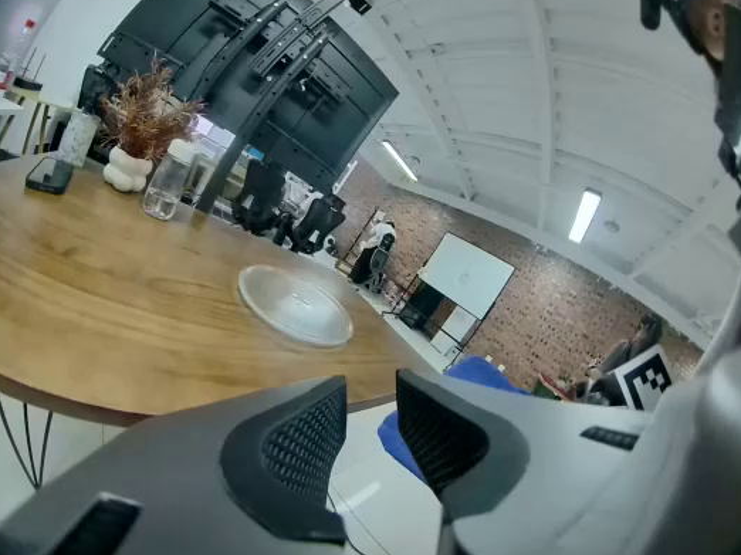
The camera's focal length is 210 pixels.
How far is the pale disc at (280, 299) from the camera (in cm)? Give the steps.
Physical size ≈ 24.8 cm
Opposite edges: (238, 278), (351, 334)
Apparent size = sqrt((351 - 238)^2 + (334 - 278)^2) = 126 px
Depth = focal length * physical size / apparent size = 210 * 24.8 / 126 = 41.3 cm
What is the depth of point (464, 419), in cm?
6.2
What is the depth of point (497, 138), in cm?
228.6
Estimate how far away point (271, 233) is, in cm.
290.5
